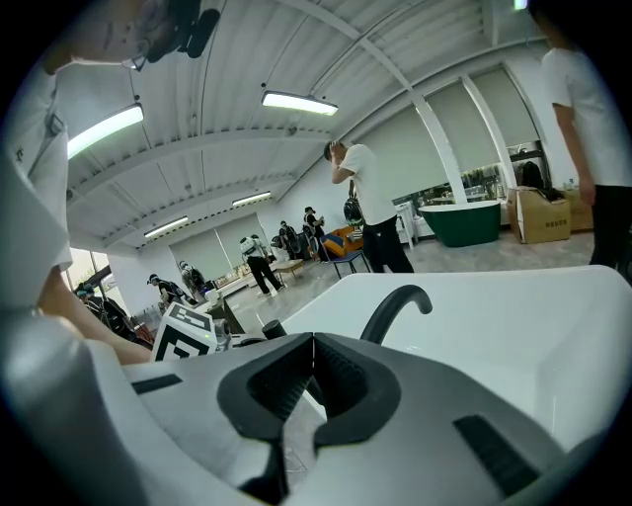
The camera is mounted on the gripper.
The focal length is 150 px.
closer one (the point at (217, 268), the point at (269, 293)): The point at (269, 293).
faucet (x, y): (394, 307)
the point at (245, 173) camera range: 2.8 m.
